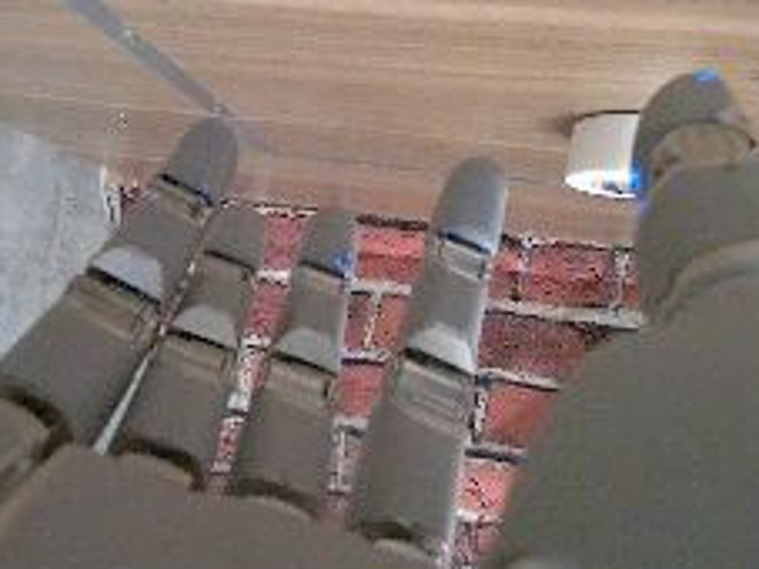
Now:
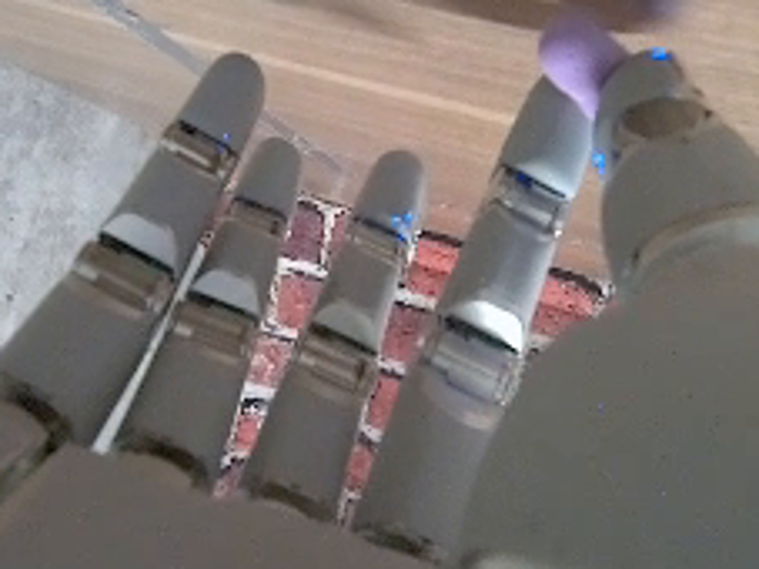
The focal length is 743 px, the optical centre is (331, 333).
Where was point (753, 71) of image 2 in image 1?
out of view
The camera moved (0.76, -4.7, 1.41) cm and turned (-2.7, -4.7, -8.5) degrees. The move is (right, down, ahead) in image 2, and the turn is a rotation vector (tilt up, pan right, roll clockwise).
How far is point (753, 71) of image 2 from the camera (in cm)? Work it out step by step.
Match in image 1: out of view, so can't triangulate
Estimated depth ≈ 14.2 cm
